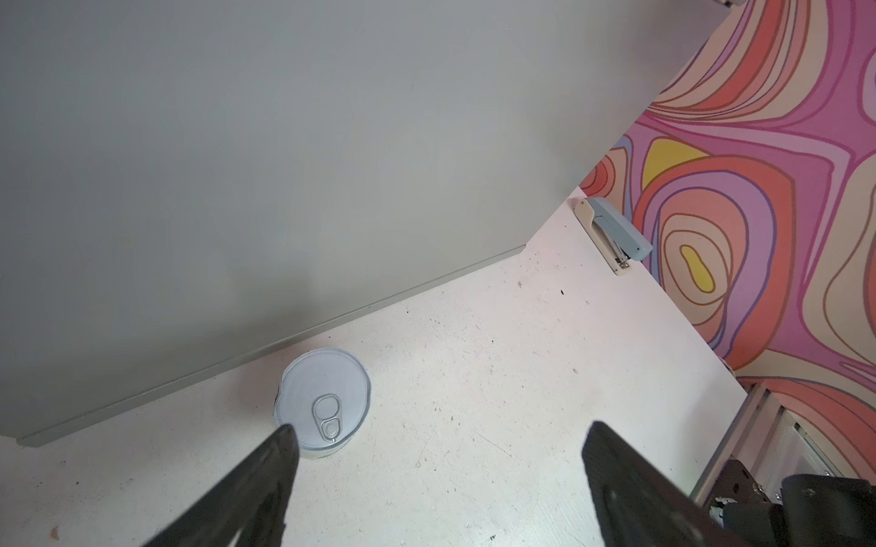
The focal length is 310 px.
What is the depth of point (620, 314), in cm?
51.7
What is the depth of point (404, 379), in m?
0.338
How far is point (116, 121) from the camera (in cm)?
10.0
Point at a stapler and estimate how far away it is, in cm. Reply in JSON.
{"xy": [612, 232], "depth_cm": 56.1}
